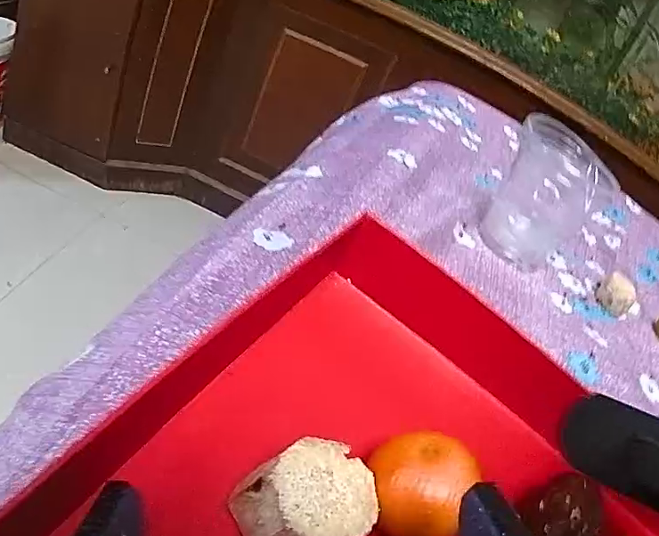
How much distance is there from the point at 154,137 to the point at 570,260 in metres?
1.290

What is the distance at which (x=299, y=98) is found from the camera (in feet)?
4.425

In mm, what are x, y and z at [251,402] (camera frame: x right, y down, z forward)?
(-25, 43, 170)

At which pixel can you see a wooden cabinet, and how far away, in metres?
[163, 39], 1.257 metres

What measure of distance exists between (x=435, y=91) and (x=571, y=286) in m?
0.301

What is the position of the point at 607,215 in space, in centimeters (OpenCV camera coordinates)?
(30.0, -6.5, 53.7)

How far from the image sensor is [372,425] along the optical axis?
0.186 meters

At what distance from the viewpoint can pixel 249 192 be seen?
1.532 metres

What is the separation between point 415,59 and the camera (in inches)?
47.70

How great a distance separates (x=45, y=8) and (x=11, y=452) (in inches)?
58.75

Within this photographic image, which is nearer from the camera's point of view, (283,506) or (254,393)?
(283,506)

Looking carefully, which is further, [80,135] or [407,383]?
[80,135]

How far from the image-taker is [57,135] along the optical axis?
1420mm

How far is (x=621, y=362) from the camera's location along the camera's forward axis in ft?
1.049

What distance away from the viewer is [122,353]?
0.176 m

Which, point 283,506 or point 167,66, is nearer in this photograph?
point 283,506

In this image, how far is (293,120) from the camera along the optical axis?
1.387 meters

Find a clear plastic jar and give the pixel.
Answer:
(550, 190)

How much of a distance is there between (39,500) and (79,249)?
1.295 metres

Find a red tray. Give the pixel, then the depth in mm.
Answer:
(377, 253), 224 mm

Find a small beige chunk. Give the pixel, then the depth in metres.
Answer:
[617,293], 0.363 metres
